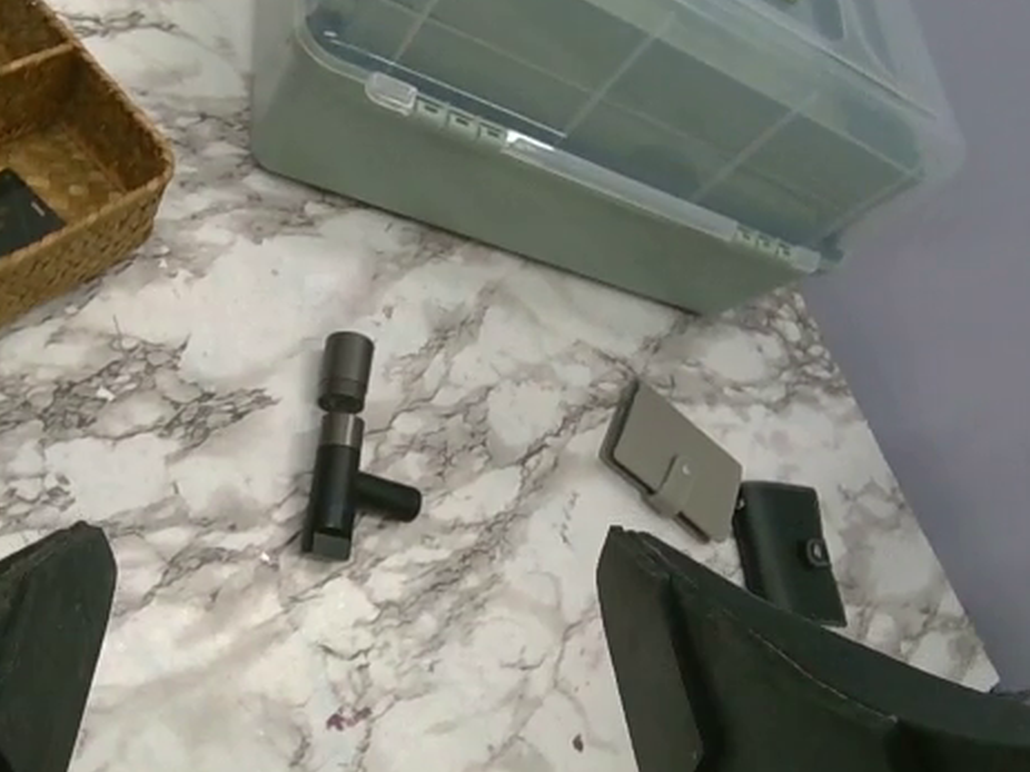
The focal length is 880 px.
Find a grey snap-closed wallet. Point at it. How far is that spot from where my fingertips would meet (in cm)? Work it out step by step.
Where the fingertips would meet: pixel (352, 551), depth ≈ 14.9 cm
Grey snap-closed wallet: pixel (684, 472), depth ≈ 59.4 cm
Ahead = object depth − fingertip depth = 59.4 − 14.9 = 44.5 cm
Right of the fingertips ≈ 20.6 cm
Down from the fingertips ≈ 0.3 cm
Total distance = √(ahead² + right² + down²) = √(44.5² + 20.6² + 0.3²) = 49.0 cm
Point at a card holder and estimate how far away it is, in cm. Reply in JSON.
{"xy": [788, 568], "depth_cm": 60.9}
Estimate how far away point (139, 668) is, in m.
0.390
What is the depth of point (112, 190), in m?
0.469
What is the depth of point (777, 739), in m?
0.086
